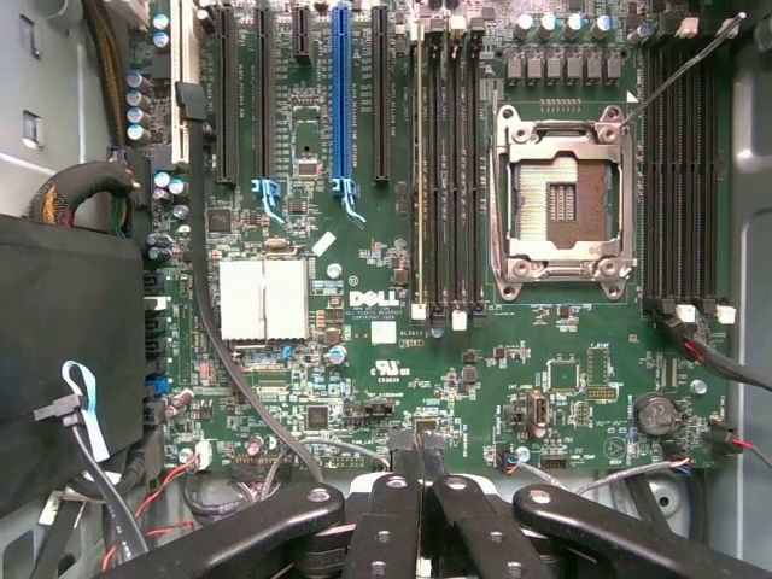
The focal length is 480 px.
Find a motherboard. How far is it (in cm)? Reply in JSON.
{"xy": [451, 240], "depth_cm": 25.2}
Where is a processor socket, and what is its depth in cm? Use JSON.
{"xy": [561, 189], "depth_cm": 25.2}
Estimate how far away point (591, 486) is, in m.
0.24
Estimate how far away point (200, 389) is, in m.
0.26
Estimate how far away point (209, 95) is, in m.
0.26
